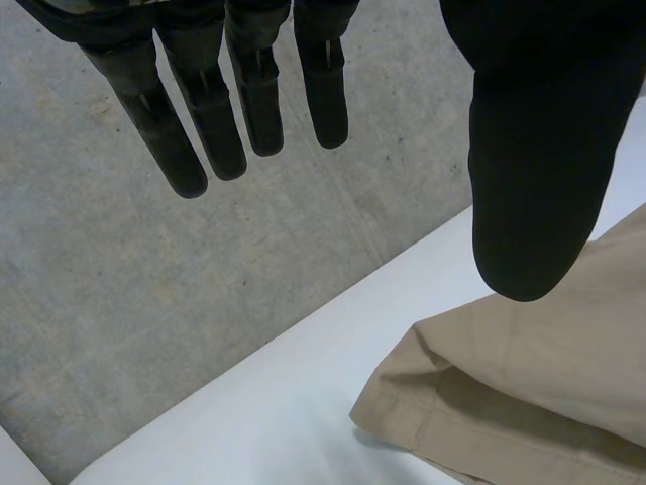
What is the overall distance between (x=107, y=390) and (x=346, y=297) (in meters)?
0.373

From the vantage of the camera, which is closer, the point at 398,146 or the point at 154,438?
the point at 154,438

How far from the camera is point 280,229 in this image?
621mm

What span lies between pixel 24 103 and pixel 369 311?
1.747 ft

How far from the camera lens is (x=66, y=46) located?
51.5cm

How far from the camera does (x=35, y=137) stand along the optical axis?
51.1cm

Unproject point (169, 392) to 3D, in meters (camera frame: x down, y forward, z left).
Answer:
(0.217, 0.584, 0.230)

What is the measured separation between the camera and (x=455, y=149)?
713 mm

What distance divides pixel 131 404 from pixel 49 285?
20.3cm

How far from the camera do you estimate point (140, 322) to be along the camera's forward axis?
22.29 inches

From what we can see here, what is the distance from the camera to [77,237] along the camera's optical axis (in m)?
0.533

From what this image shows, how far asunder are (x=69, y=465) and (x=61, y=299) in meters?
0.235

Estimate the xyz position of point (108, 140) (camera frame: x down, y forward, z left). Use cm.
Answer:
(-14.3, 53.7, 29.4)

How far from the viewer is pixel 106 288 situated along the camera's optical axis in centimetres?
54.9

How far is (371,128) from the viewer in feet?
2.163

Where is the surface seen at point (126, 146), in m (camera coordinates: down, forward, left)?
(-0.138, 0.545, 0.273)

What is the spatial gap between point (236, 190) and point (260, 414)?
0.316m

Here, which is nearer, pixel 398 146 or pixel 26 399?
pixel 26 399

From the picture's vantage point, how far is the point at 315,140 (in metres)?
0.630

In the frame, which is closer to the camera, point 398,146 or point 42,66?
point 42,66

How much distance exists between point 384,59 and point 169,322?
0.541 metres
